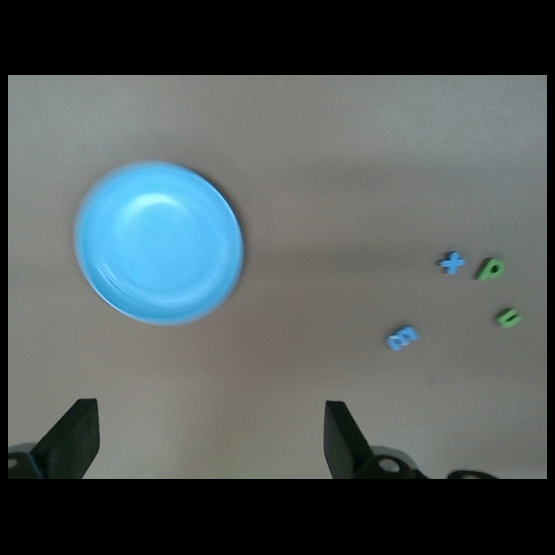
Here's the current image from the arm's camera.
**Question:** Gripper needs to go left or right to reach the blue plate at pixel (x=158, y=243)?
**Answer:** left

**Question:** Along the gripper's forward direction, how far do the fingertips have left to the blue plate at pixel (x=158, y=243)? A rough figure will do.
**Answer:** 330 millimeters

